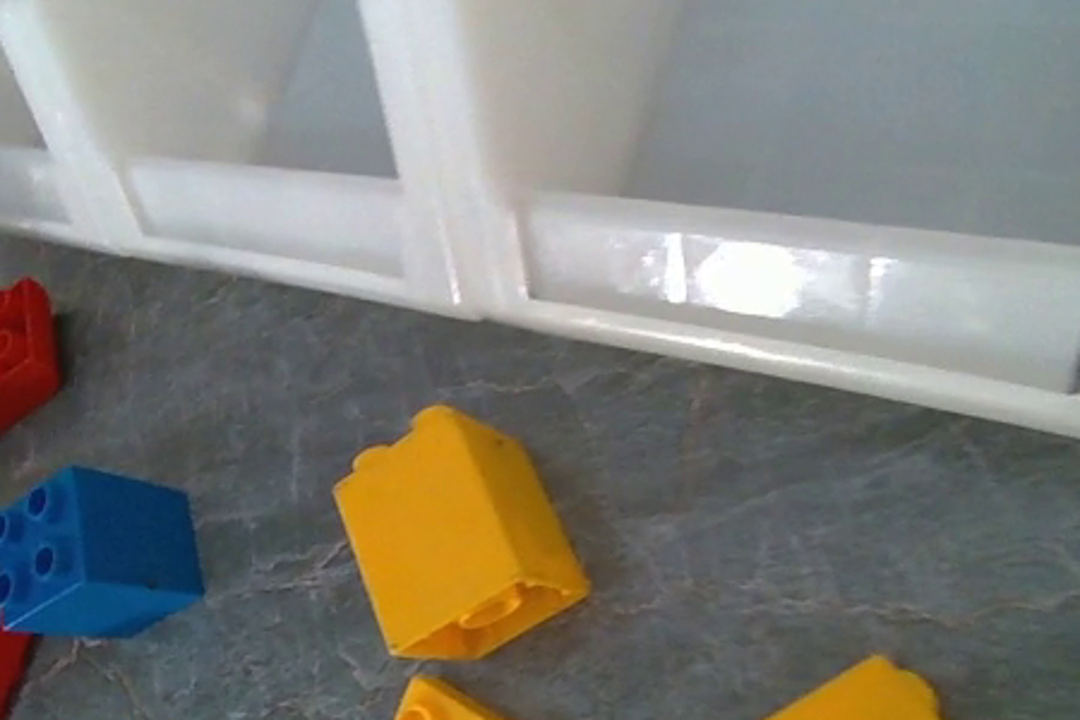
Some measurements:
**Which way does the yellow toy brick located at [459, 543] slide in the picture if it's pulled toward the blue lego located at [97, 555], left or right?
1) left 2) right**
1)

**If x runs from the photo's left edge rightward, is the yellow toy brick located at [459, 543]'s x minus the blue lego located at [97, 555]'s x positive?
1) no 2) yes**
2)

